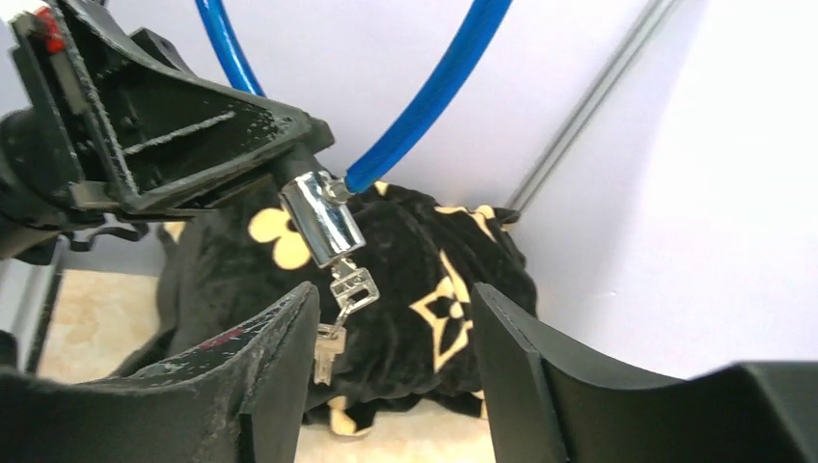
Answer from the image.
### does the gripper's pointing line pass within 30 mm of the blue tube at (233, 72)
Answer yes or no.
No

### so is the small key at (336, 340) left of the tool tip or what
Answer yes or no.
Yes

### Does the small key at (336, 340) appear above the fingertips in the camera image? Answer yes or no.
No

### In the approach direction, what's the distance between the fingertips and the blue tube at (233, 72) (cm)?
About 10 cm

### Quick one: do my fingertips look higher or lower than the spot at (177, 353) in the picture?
Higher

